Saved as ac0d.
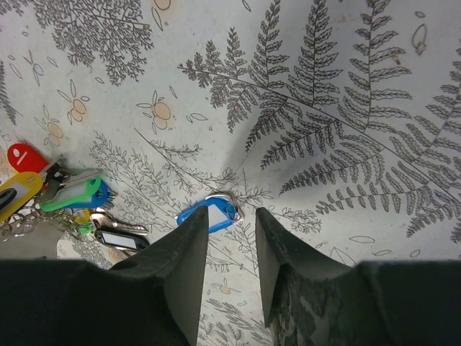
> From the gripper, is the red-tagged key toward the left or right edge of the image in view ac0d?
left
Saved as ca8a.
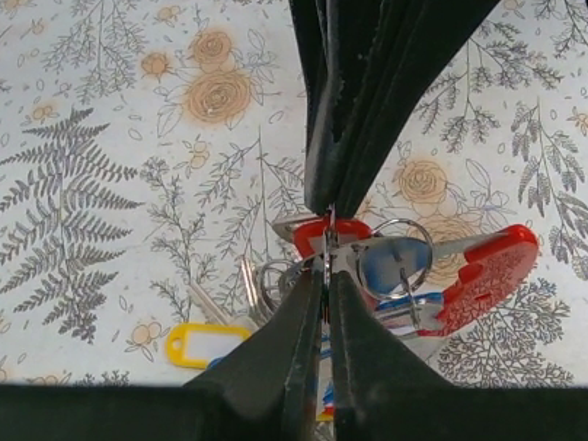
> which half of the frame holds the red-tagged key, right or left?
right
